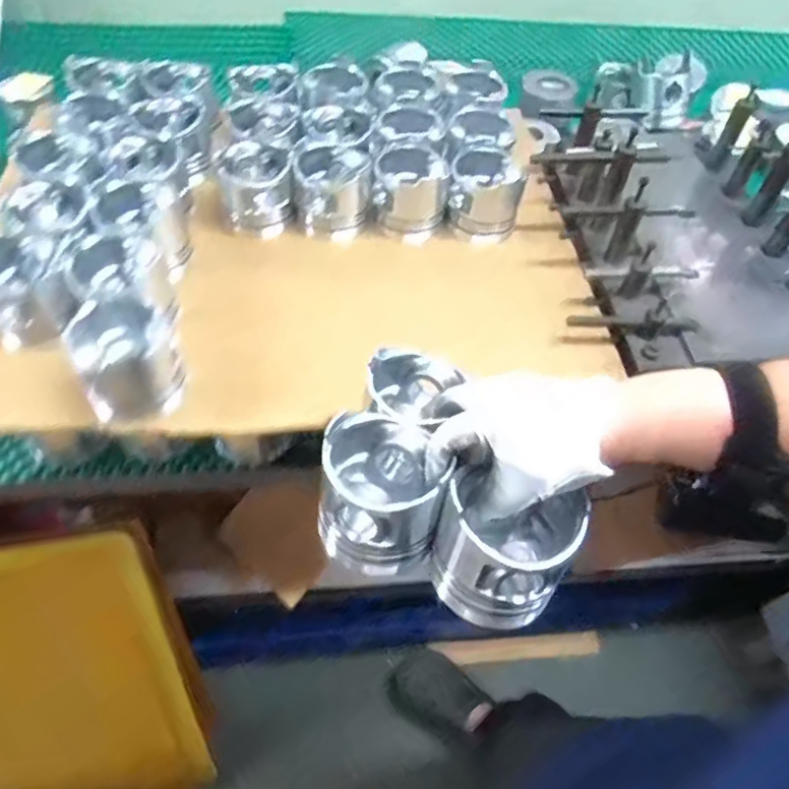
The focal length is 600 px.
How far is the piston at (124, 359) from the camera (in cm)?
56.3
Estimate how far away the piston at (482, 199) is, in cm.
75.4
